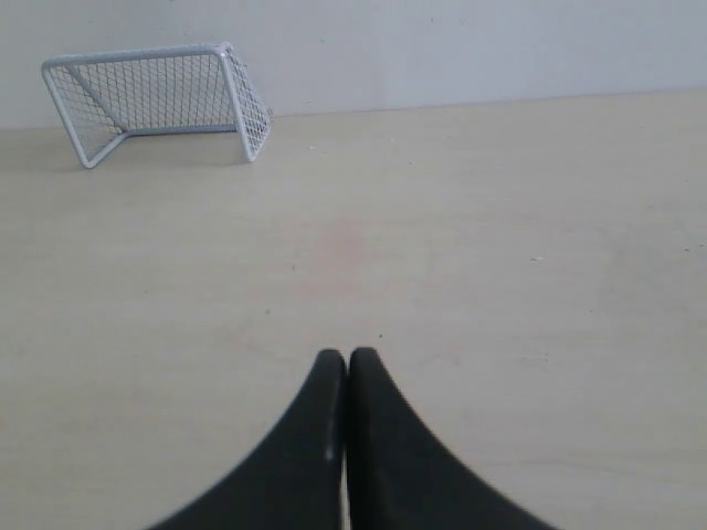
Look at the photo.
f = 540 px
Can you tell if point 319,373 is closer to the camera than point 256,136? Reply YES or NO. YES.
Can you tell if point 387,23 is closer to the camera than point 17,149? Reply YES or NO. YES.
Can you tell if point 238,266 is closer to the camera than point 382,511? Reply YES or NO. NO.
Point 537,293 is how far from the camera, in cm? 37.6
Using depth, how far is point 17,149 from point 382,511, in cm? 77.2
How far is point 319,373 away from point 238,266, in cm? 34.9
What's the 3D distance point 387,23 to point 537,293, in cm? 35.6
